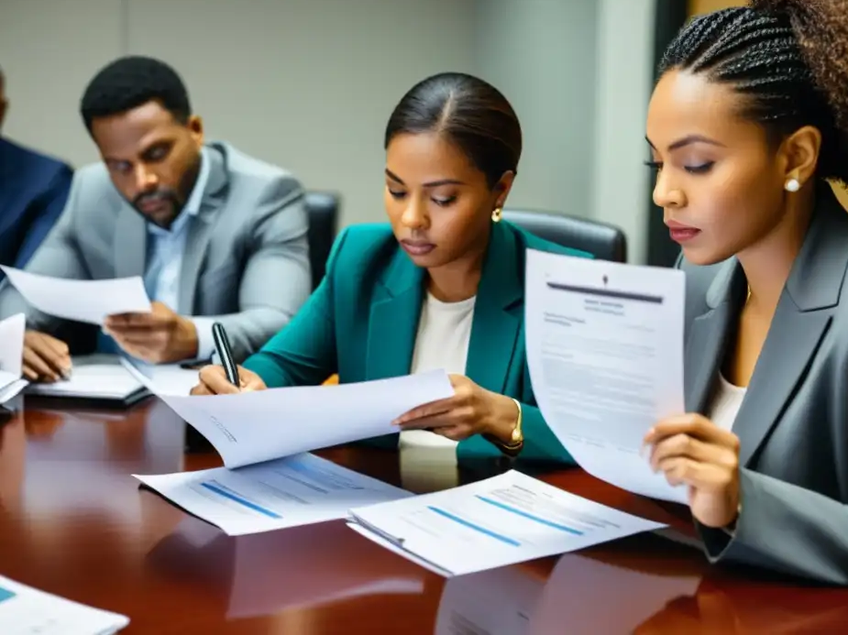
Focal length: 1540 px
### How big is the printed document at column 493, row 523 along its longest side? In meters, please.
About 0.30 m

